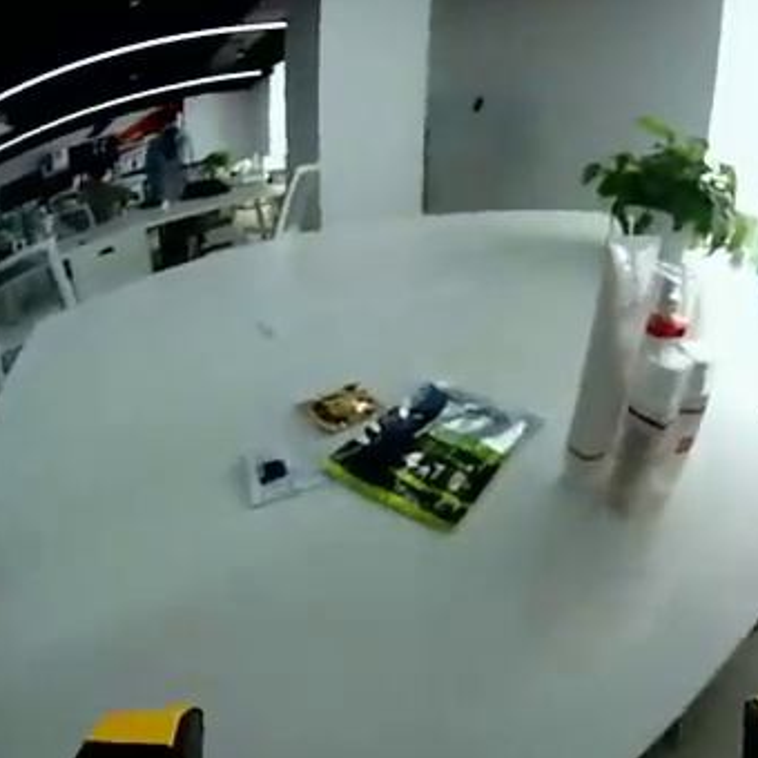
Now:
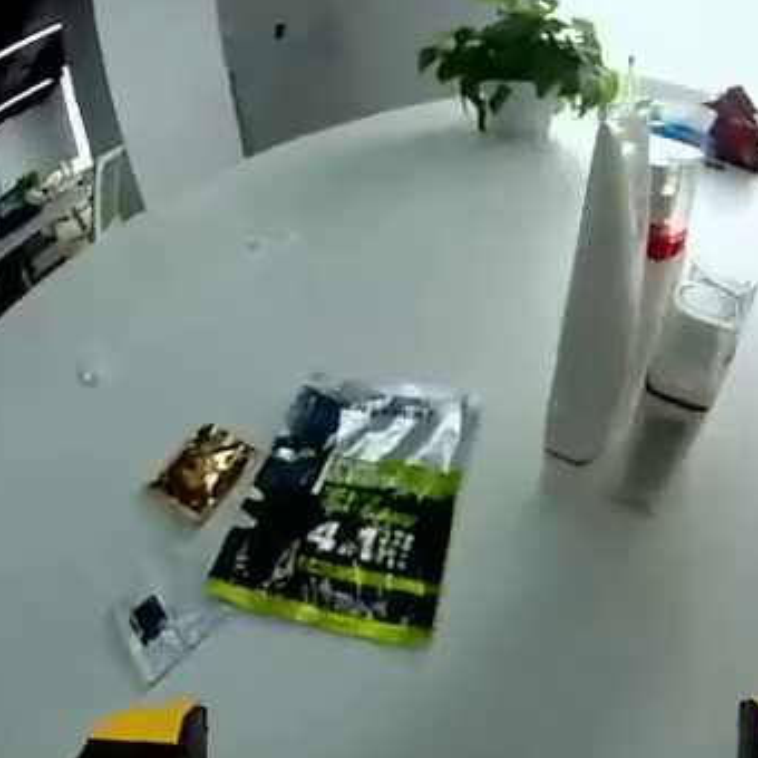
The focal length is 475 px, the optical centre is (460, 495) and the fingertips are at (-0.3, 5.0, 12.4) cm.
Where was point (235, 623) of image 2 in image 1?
[335, 488]
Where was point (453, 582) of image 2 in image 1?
[481, 510]
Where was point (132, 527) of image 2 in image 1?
[275, 422]
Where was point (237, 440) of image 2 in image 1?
[371, 397]
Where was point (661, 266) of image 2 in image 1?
[658, 340]
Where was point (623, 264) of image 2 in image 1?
[616, 326]
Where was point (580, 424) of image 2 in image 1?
[591, 431]
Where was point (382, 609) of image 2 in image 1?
[434, 507]
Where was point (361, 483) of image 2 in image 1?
[447, 441]
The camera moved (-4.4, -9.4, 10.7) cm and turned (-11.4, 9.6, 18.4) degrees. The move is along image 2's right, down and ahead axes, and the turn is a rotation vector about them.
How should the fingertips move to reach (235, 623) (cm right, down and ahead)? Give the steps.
Same point in image 1: (335, 488)
Lens distortion: too large to triangulate
Depth by eye ≈ 21.0 cm
Right of the camera ≈ -11.2 cm
Down from the camera ≈ 6.3 cm
From the fingertips = (right, down, depth) − fingertips = (-11.2, 6.3, 21.0) − (-0.3, 5.0, 12.4) = (-10.9, 1.3, 8.6) cm
Would the fingertips close on that exact spot? no
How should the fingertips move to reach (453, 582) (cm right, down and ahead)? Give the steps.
Same point in image 1: (481, 510)
Lens distortion: small
With the camera's turn undone = (481, 510) rotated by (11.4, -9.6, -18.4) degrees = (390, 421)
Parallax in y = 421 − 582 = -161 px
Pixels from centre = 421 − 495 = -74 px
Depth = (focal length × move down − pixels from centre × move ahead) ÷ parallax = (475 × (-9.4) − (-74) × 10.7) ÷ (-161) = (-4465 − (-791.8)) ÷ (-161) = -3673.2 ÷ (-161) = 22.8 cm
Right of the camera = (x − centre x) × depth ÷ focal length = (453 − 460) × 22.8 ÷ 475 = -0.3 cm
Down from the camera = (y − centre y) × depth ÷ focal length = (582 − 495) × 22.8 ÷ 475 = 4.2 cm
From the fingertips = (right, down, depth) − fingertips = (-0.3, 4.2, 22.8) − (-0.3, 5.0, 12.4) = (0.0, -0.8, 10.4) cm
Would the fingertips close on that exact spot? no
